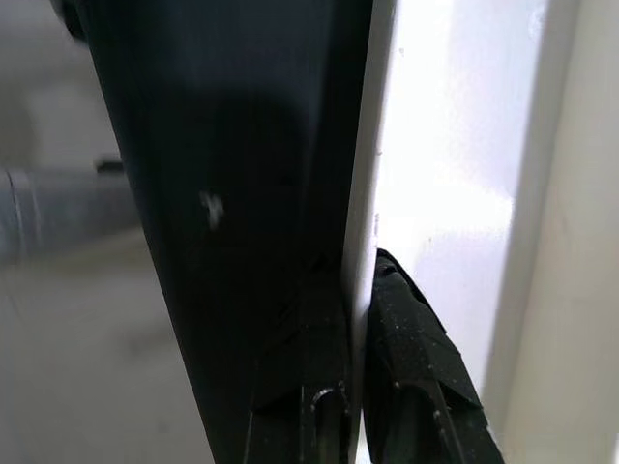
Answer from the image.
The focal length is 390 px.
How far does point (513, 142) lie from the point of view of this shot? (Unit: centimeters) about 14.3 cm
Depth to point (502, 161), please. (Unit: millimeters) about 141 mm
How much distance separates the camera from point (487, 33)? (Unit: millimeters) about 129 mm
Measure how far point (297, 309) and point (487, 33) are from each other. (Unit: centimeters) about 11.7 cm
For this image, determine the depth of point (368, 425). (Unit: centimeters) about 7.0 cm
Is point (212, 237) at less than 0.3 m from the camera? yep
